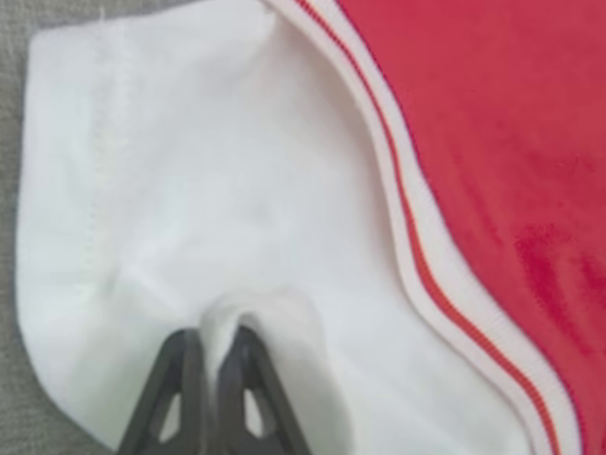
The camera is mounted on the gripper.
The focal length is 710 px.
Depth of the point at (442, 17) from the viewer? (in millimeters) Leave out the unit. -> 191
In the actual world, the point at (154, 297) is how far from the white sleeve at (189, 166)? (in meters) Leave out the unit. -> 0.028
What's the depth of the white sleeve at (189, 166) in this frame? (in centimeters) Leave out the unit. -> 13.9
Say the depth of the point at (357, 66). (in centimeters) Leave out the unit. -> 15.4
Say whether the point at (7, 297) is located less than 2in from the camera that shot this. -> No
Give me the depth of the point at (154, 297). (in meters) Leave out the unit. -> 0.126
